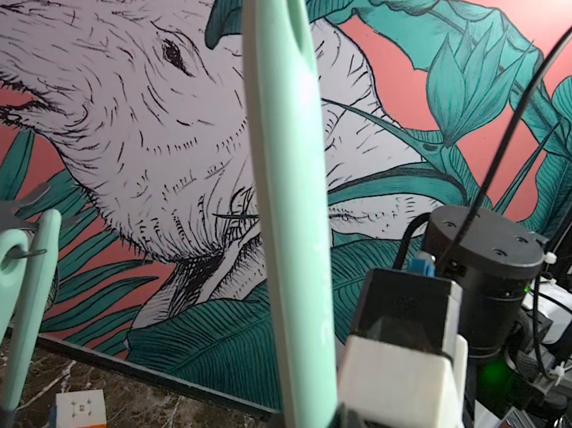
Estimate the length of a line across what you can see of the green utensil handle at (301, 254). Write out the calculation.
Actual size ≈ 1.1 cm
Edges: (265, 258), (329, 252)
Apparent size = √((329 - 265)² + (258 - 252)²) = 64 px
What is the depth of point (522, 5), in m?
0.603
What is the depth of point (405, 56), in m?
0.617
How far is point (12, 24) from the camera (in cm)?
60.2
